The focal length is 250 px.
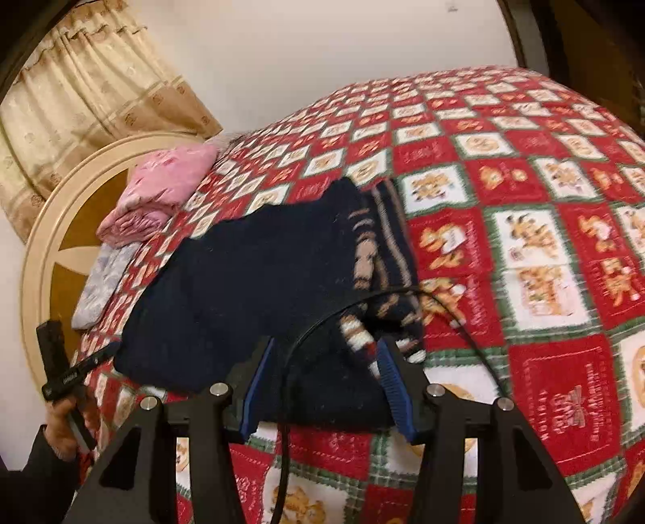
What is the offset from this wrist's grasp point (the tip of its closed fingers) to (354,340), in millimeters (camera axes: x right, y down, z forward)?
(18, 6, 33)

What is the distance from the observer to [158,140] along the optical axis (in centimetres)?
104.4

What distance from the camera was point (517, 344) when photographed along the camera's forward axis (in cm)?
12.9

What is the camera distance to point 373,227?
233 mm

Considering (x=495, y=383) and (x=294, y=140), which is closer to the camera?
(x=495, y=383)

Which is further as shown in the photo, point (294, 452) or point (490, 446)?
point (294, 452)

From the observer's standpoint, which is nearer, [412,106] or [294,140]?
[412,106]

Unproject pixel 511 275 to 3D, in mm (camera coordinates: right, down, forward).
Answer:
(153, -2, 162)

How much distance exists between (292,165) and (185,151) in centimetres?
78.6

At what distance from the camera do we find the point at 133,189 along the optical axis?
0.70 metres

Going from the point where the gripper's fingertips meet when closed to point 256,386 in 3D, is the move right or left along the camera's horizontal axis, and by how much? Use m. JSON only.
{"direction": "left", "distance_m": 0.025}

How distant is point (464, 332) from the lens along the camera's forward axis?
0.16 meters

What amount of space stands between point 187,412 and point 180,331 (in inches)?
10.39

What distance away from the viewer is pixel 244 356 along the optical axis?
0.729 feet

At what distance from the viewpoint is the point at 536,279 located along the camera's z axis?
148 mm

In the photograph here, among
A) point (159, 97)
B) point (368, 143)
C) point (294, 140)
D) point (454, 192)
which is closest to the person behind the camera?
point (454, 192)

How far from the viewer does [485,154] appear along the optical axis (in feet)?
0.82

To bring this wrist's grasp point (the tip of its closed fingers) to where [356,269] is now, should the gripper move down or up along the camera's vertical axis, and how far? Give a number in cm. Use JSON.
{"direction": "up", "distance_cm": 4.3}

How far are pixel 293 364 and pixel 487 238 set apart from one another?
8.02 inches

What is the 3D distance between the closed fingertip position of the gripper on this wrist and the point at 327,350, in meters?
0.06

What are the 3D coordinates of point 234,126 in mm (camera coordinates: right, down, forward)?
(-725, -1201, 1606)

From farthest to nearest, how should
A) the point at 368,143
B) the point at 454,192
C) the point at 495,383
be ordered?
the point at 368,143 > the point at 454,192 > the point at 495,383

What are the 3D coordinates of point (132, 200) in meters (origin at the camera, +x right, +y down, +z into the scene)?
(-0.716, -0.283, 0.676)

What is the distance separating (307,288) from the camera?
0.761 feet

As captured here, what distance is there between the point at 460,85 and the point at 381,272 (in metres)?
0.73

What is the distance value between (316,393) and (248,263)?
0.19 meters

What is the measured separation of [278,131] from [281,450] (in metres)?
1.04
